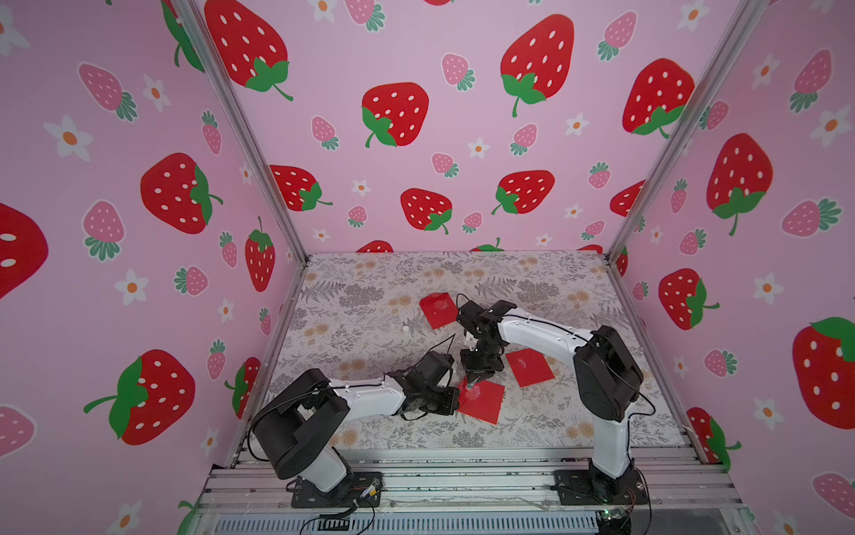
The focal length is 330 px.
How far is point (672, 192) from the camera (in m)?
0.960
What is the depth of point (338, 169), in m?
1.002
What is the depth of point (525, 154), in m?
0.973
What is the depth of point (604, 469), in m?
0.640
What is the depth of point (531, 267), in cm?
120.9
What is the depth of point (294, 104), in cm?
85.1
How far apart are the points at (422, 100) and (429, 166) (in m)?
0.184
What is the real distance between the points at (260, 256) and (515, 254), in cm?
88.0
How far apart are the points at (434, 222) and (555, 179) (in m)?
0.424
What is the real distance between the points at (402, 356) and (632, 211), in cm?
91.1
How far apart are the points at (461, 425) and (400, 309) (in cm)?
41.8
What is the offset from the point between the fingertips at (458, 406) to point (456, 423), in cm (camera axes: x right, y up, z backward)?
-0.5, -3.6, 2.2
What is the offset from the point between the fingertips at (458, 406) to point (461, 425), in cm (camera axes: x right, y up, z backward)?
0.8, -4.0, 2.2
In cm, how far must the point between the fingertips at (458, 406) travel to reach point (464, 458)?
12.3
